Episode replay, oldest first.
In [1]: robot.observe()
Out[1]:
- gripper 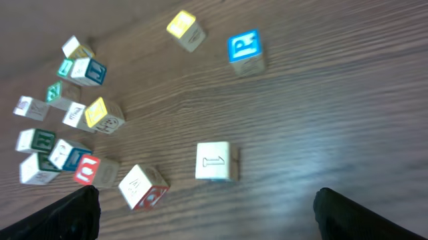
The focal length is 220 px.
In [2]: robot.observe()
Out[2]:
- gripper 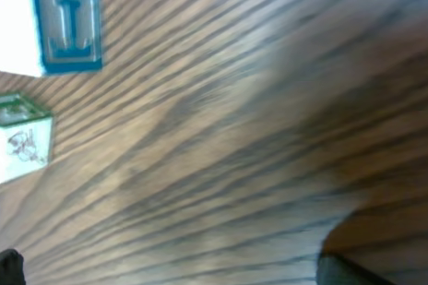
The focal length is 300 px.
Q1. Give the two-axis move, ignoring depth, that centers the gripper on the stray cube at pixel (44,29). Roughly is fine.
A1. Left 2 inches and up 3 inches.

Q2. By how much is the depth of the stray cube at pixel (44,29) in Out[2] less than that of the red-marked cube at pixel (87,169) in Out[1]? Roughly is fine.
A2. 5 inches.

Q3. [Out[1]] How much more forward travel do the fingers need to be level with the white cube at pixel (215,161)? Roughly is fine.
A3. Approx. 3 inches.

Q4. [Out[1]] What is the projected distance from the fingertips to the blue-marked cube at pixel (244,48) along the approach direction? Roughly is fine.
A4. Approx. 6 inches.

